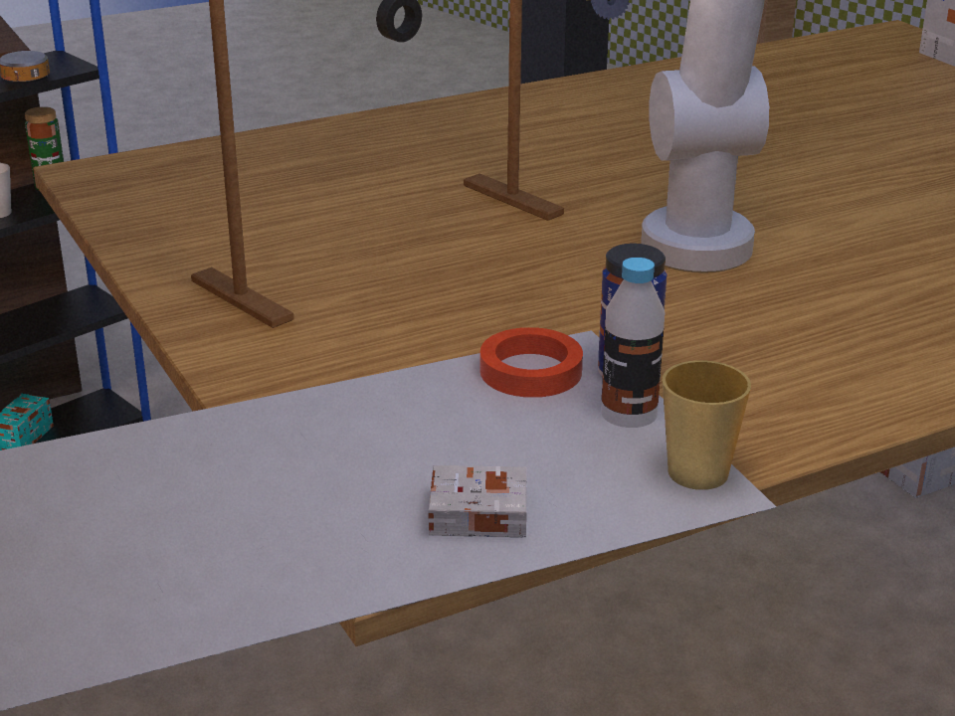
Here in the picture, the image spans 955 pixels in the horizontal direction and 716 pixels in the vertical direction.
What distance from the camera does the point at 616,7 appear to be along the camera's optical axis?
2101mm

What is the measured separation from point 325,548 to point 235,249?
1.612 feet

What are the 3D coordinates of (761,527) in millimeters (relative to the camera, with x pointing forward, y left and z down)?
(2703, -526, 314)

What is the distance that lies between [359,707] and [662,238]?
37.83 inches

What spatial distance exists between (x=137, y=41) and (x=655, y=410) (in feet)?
14.16

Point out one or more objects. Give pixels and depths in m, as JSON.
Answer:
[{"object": "box", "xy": [477, 501], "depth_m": 1.278}, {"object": "cup", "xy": [700, 424], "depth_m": 1.299}]

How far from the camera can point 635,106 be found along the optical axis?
2.26 meters

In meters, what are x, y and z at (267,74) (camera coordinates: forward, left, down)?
(5.010, 0.722, -0.975)

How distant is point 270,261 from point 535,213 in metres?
0.35

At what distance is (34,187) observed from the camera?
280.2 cm

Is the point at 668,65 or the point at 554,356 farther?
the point at 668,65

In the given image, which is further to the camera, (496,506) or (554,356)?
(554,356)

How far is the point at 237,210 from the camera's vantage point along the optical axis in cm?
161.6

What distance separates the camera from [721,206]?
1.74m

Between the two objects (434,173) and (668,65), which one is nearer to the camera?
(434,173)

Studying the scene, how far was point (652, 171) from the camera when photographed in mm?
2029

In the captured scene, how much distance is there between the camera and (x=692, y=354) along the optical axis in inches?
61.82

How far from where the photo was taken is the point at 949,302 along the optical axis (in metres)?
1.68
